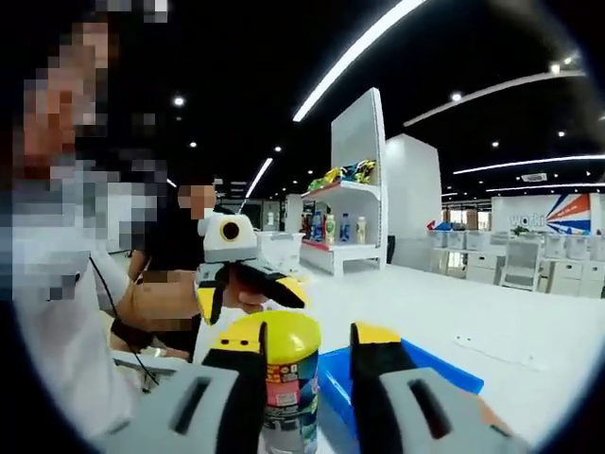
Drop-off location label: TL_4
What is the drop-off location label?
TL_4
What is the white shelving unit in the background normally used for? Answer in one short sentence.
It is used for storing or displaying goods.
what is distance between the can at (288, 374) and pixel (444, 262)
2.91 m
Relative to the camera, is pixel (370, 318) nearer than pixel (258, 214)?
yes
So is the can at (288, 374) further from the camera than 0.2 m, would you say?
no
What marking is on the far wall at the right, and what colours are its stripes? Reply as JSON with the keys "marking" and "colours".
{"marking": "fanned-out stripes", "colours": ["red", "blue"]}
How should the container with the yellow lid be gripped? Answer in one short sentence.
Grip it gently around its sides and keep it upright.
